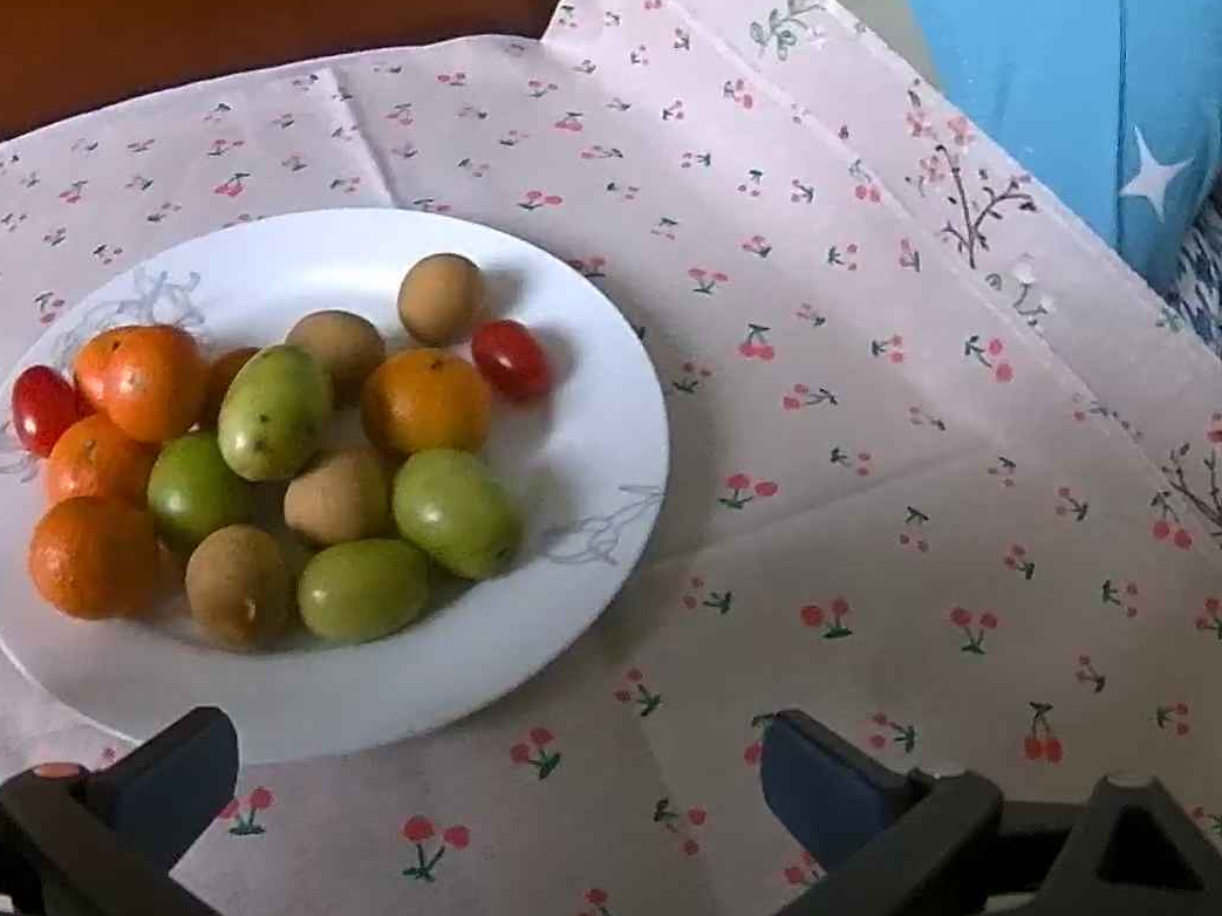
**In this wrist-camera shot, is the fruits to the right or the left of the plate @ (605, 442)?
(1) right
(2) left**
2

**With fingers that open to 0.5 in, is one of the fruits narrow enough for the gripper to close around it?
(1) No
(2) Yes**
1

